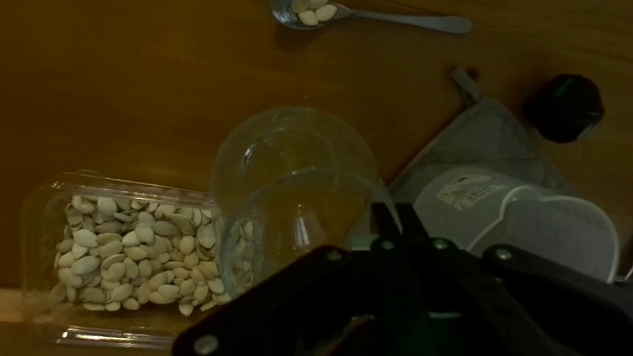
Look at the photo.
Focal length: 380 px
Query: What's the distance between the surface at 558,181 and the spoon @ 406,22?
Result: approx 22.6 cm
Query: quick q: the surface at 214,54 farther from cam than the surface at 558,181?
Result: no
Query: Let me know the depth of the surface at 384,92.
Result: Maybe 34.5 cm.
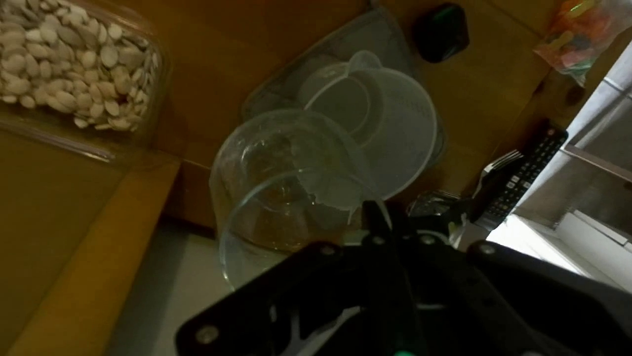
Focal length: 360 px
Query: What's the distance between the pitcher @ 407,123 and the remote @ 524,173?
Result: approx 22.2 cm
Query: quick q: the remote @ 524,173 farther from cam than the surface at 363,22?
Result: yes
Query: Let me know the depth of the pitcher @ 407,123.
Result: Maybe 37.7 cm.
